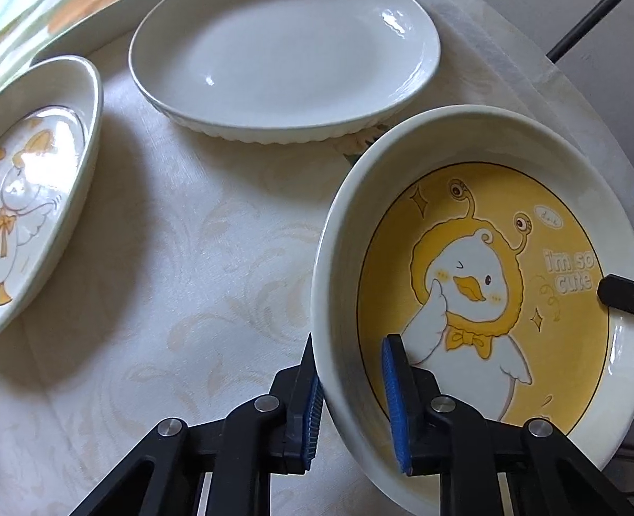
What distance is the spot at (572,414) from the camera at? approx. 4.1in
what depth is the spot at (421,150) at approx. 4.9in
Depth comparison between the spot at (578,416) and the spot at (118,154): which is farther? the spot at (118,154)
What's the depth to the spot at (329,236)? approx. 4.1in
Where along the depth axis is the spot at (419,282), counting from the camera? approx. 4.9in
